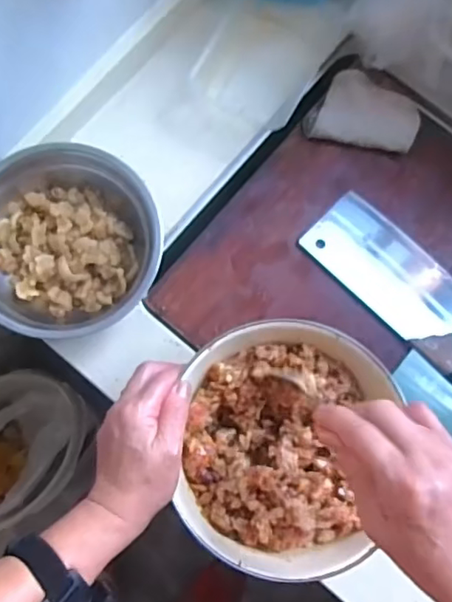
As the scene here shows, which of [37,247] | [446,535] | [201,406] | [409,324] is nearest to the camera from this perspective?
[446,535]

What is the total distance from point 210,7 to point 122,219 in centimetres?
25.0

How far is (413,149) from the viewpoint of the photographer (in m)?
0.647

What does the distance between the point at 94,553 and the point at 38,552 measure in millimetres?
39

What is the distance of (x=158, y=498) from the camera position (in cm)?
41.5

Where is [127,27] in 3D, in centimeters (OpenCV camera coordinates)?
(-10.0, -27.4, 57.3)

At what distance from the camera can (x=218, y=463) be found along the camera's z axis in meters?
0.482

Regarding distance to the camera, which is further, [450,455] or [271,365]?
[271,365]

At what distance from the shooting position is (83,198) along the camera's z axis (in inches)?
21.90

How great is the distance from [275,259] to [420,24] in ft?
0.871

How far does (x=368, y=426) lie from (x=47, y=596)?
235 mm

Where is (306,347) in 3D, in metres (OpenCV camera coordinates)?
(0.069, 0.041, 0.499)

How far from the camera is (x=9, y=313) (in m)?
0.510

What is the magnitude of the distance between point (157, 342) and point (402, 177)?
32.3cm

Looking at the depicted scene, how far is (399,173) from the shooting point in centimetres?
64.0

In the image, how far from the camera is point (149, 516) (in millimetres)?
410

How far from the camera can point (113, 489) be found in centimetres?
40.7

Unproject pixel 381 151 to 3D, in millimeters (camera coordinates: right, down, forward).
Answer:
(169, -164, 647)

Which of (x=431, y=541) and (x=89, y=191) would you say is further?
(x=89, y=191)

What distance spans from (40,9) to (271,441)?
408 mm

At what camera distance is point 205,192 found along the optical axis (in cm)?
59.4

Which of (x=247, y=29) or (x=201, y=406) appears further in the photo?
(x=247, y=29)

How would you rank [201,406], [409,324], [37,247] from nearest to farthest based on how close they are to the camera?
[201,406]
[37,247]
[409,324]
